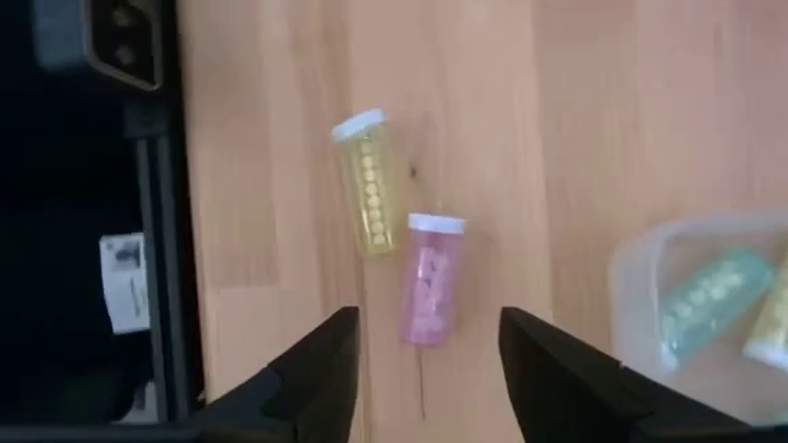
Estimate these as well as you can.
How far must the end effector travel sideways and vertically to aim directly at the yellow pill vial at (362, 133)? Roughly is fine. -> Move 3 centimetres left and 3 centimetres up.
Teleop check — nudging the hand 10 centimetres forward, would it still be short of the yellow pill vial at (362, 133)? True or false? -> true
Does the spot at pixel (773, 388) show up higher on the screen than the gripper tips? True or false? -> False.
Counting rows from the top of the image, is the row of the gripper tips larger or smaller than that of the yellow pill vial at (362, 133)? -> The row number is larger for the gripper tips.
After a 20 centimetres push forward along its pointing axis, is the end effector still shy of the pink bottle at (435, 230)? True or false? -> false
